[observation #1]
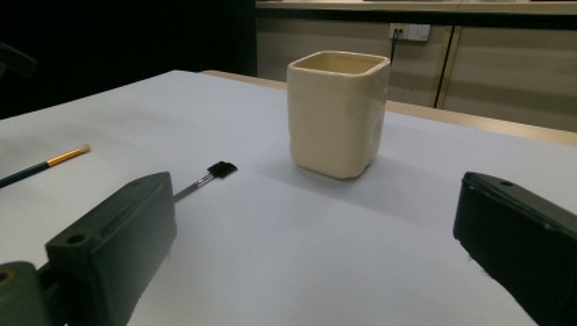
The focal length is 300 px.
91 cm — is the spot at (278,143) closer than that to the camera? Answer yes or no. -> yes
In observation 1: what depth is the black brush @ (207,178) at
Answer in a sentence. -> I'd say 31.6 cm.
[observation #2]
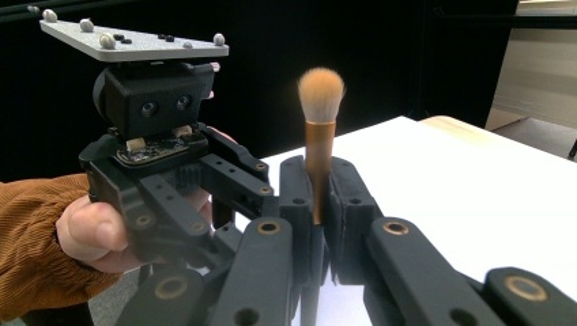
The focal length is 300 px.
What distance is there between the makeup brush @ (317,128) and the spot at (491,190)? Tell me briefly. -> Straight line: 38.1 cm.
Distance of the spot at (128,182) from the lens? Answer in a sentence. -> The spot at (128,182) sits about 14.4 cm away.
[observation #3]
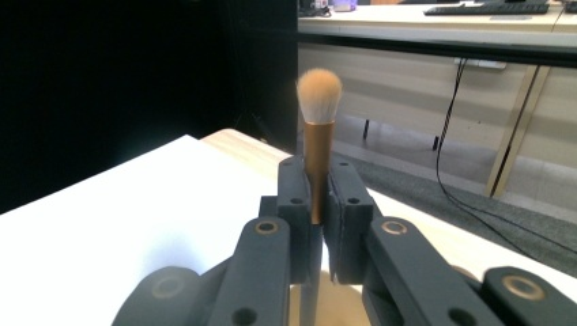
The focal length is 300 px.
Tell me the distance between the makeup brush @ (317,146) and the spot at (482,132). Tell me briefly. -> Close to 141.2 cm.
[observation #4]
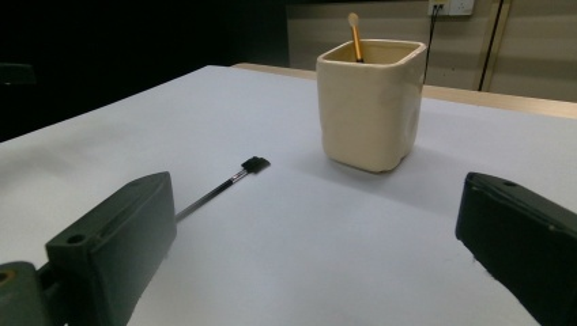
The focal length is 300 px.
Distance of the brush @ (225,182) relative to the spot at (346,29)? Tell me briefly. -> 150.3 cm or so.
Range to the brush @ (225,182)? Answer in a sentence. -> I'd estimate 31.3 cm.
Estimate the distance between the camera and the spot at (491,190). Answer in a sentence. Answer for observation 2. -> It's roughly 37.2 cm from the lens.
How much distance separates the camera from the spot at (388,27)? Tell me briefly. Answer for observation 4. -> 144.5 cm from the camera.
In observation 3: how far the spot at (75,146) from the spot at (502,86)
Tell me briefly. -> 160.2 cm
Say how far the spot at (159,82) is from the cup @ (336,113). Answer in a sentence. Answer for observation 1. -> My estimate is 50.0 cm.
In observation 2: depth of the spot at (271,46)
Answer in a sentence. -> The spot at (271,46) sits about 111.1 cm away.
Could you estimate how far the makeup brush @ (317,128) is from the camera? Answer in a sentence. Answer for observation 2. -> The makeup brush @ (317,128) sits about 8.8 cm away.
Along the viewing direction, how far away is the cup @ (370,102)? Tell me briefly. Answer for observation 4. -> Looks like 25.1 cm.
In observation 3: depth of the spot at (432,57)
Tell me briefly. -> Depth: 122.8 cm.
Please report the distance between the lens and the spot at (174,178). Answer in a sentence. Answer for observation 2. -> I'd say 16.9 cm.
